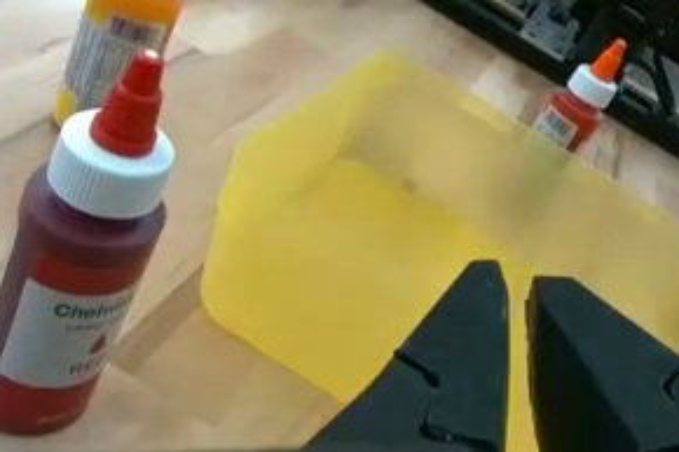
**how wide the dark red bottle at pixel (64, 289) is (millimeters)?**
~33 mm.

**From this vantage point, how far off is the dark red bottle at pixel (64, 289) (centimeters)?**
~19.6 cm.

